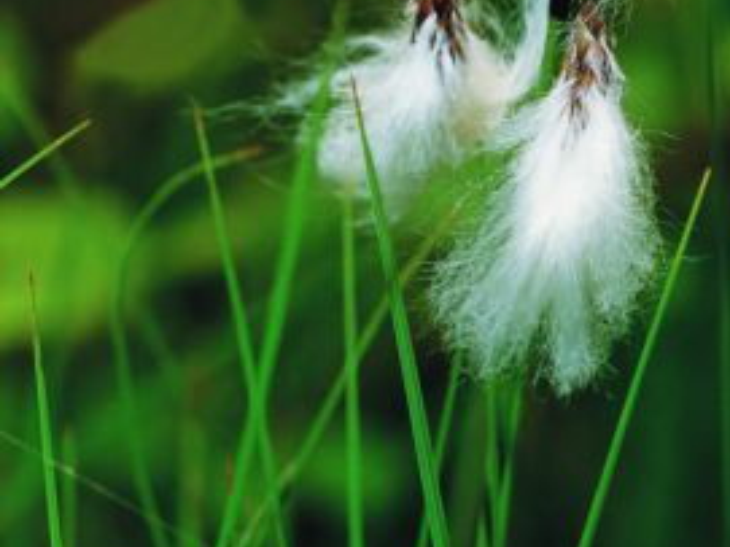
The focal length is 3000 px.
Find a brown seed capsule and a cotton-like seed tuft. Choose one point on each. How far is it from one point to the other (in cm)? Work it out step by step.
Brown seed capsule: at (588, 60), depth: about 26.2 cm
Cotton-like seed tuft: at (556, 238), depth: about 26.5 cm
Gap across the image: about 1.6 cm
Depth gap = 26.5 - 26.2 = 0.3 cm
Total distance = sqrt(gap across the image^2 + depth gap^2) = sqrt(1.6^2 + 0.3^2) = 1.6 cm
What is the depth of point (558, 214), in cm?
26.4
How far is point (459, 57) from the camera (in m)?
0.280
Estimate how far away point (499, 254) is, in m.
0.274
